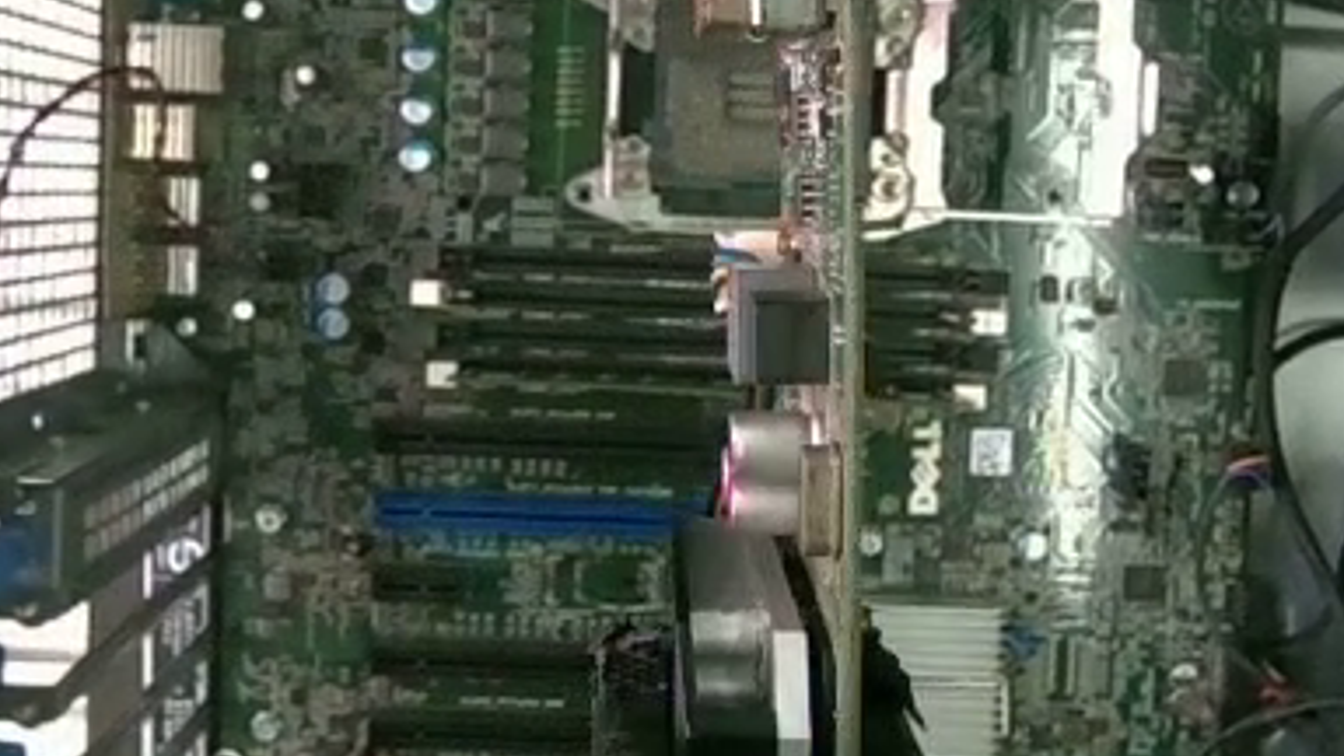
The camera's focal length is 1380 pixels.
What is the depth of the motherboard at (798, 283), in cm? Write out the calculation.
Actual span ≈ 29.1 cm
Edge pixels: (170, 278), (1248, 287)
Span in pixels = √((1248 − 170)² + (287 − 278)²) = 1078 px
Distance = focal length × actual span / span in pixels = 1380 × 29.1 / 1078 = 37.3 cm
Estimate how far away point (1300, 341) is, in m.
0.386
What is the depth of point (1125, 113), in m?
0.325
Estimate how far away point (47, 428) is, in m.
0.303
